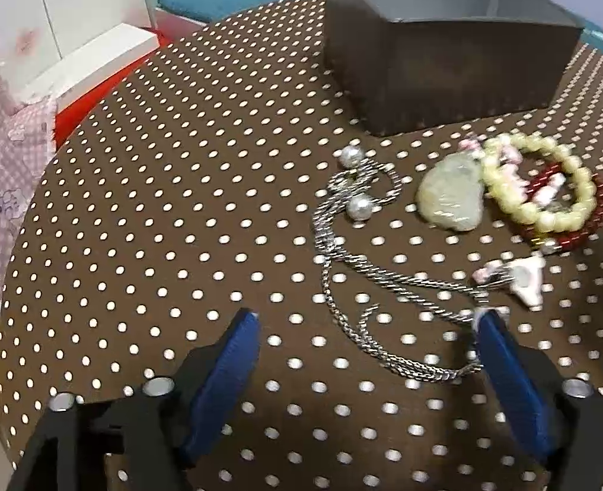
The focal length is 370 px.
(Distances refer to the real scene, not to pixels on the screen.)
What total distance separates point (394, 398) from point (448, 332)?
34 millimetres

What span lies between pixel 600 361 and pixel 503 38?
0.539ft

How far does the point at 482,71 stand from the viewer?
160 mm

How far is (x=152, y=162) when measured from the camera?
7.31 inches

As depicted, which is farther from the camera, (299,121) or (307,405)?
(299,121)

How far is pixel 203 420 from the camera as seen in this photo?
0.072 m

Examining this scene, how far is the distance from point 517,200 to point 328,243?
0.285 ft

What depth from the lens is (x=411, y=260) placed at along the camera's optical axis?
5.73 inches

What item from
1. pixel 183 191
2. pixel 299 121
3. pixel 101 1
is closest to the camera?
pixel 183 191

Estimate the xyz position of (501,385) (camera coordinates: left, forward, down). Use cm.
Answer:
(-5.0, 7.9, 3.8)

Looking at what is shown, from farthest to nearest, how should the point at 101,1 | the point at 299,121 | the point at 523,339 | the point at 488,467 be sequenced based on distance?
1. the point at 101,1
2. the point at 299,121
3. the point at 523,339
4. the point at 488,467

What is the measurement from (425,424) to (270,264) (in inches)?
3.40

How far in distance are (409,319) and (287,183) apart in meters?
0.084

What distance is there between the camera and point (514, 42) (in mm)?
145

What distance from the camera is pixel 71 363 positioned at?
0.130m

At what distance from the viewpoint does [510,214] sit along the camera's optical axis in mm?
154

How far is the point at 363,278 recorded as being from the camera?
0.143 meters

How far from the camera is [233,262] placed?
151mm

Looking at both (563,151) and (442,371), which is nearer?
(442,371)

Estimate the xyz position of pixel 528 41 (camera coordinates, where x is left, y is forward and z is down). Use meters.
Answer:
(-0.119, 0.145, -0.110)

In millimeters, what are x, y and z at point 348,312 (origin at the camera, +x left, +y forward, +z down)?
(-17, 136, 25)

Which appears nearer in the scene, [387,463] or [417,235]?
[387,463]

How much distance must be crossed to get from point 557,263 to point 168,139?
0.215 meters
